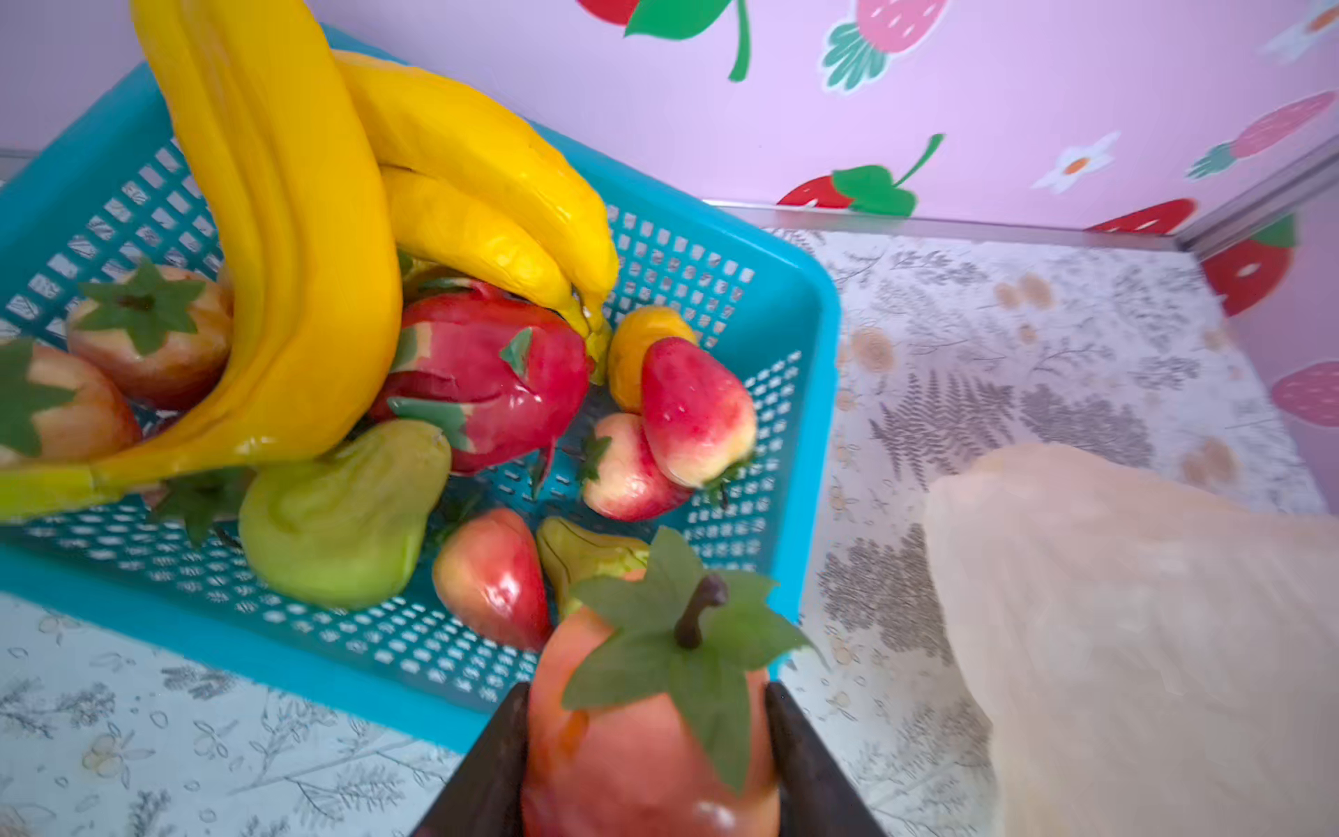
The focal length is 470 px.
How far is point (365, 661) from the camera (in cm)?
17.2
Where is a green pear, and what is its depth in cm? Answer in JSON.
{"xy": [332, 521], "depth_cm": 18.6}
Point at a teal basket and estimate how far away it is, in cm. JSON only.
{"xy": [104, 204], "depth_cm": 20.9}
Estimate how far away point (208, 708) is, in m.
0.23
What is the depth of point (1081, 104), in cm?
38.8
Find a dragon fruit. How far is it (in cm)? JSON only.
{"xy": [490, 373], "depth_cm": 21.6}
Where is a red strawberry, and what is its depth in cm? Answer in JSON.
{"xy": [699, 420], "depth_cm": 23.3}
